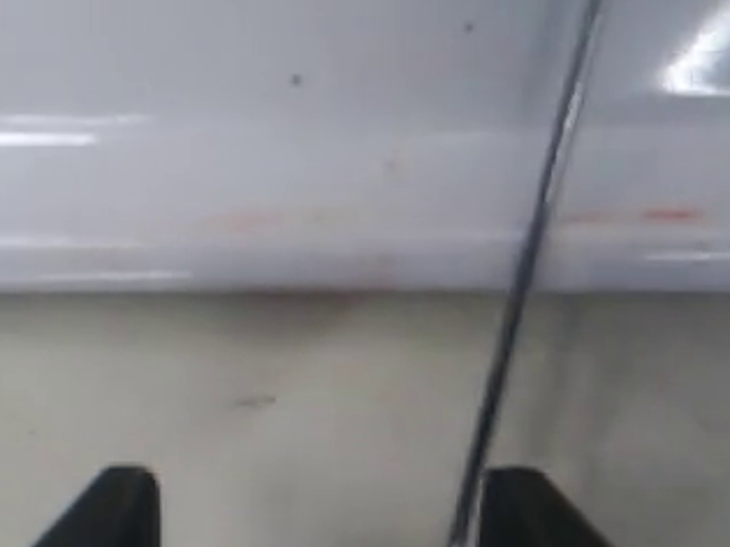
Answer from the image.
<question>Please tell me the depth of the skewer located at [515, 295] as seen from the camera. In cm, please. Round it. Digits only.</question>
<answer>14</answer>
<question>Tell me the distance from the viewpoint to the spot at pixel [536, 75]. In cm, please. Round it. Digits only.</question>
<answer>13</answer>
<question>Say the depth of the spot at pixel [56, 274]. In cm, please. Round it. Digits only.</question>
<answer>13</answer>
